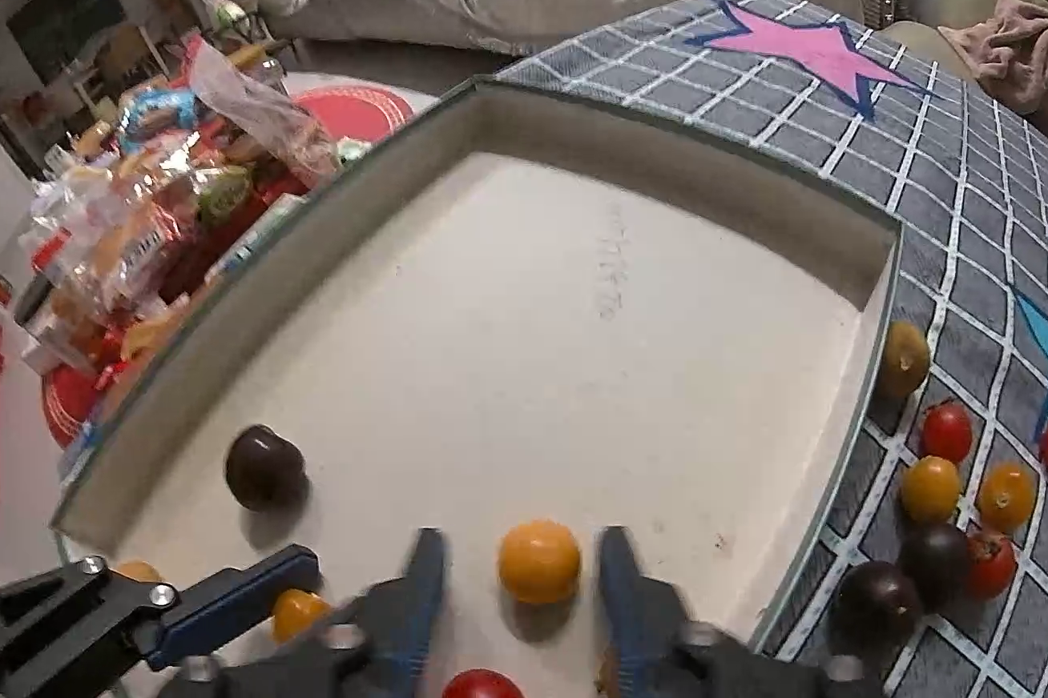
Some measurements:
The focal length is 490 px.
Estimate the width of the small orange fruit near column 538, row 553: is it below 0.033 meters?
(A) No
(B) Yes
(B) Yes

Up or down: where is the tray near column 586, row 314 in the image relative to the small orange fruit near column 538, row 553?
(A) up
(B) down
(A) up

Camera-relative depth: does the tray near column 586, row 314 move closer or farther to get to the small orange fruit near column 538, row 553?
(A) closer
(B) farther
(A) closer

